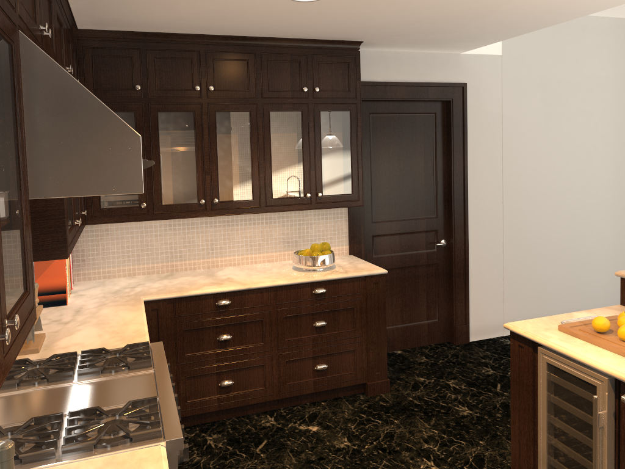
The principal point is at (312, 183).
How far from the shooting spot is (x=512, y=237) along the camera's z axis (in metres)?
5.01

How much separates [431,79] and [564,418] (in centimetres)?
301

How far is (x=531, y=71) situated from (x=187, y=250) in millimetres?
3476

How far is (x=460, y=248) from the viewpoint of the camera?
4815mm

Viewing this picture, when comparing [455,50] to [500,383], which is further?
[455,50]

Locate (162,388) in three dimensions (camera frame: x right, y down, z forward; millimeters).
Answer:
(-557, 760, 2003)

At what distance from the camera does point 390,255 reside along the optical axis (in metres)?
4.69

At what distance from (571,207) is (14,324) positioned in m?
5.17

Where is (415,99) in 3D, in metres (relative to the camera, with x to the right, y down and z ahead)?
(0.88, -0.71, 4.60)

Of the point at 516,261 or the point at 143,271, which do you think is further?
the point at 516,261

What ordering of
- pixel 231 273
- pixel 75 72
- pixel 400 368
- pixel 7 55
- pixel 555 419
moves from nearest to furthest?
pixel 7 55 < pixel 555 419 < pixel 75 72 < pixel 231 273 < pixel 400 368

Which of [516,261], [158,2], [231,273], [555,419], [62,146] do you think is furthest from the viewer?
[516,261]

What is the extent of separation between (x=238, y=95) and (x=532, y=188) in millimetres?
2951

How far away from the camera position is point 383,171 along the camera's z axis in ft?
15.2

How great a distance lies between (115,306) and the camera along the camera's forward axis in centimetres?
313

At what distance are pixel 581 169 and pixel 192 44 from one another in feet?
12.7

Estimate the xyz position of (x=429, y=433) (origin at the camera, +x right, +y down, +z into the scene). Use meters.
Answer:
(0.73, 1.56, 3.36)

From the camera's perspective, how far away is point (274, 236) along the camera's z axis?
424 cm

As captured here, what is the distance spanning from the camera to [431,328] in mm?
4856

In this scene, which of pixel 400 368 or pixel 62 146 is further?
pixel 400 368

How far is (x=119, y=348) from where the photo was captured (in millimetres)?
2433

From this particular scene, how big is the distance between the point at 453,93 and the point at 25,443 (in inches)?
159

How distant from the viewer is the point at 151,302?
11.0ft
